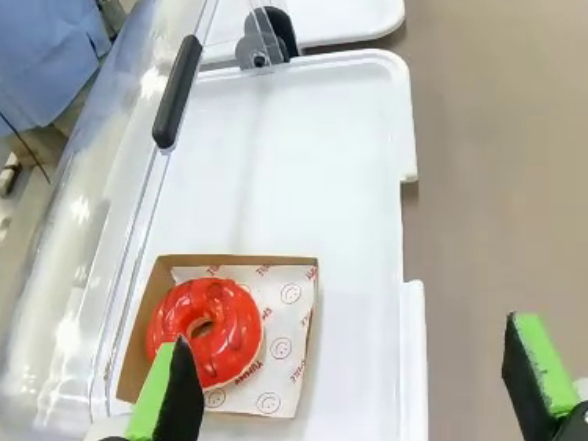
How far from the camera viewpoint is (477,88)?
55.5 cm

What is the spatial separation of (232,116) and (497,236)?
0.300 meters

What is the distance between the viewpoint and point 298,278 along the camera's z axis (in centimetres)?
46.4

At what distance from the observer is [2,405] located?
0.958 feet

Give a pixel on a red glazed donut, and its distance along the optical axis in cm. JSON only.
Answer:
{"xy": [207, 328], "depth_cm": 43.5}

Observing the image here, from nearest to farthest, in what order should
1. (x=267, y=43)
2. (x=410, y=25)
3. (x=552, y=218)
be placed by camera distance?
(x=552, y=218), (x=267, y=43), (x=410, y=25)

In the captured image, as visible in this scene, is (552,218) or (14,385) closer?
(14,385)

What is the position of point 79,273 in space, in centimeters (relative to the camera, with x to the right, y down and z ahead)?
(-12.1, 3.1, 30.5)

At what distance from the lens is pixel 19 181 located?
80.01 inches

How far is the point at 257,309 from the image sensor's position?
437 millimetres

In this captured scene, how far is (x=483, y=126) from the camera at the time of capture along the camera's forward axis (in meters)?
0.526

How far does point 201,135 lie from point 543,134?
1.138ft

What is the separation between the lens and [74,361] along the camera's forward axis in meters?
0.282

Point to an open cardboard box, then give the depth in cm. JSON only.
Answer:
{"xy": [286, 331], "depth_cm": 44.0}

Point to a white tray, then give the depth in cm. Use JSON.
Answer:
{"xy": [315, 184], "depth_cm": 52.1}

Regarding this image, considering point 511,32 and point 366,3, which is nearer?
point 511,32

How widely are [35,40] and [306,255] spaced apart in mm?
606

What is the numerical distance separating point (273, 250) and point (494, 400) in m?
0.222

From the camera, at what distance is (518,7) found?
2.026 feet

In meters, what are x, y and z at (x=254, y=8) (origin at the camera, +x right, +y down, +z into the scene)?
(-0.041, -0.216, 0.553)
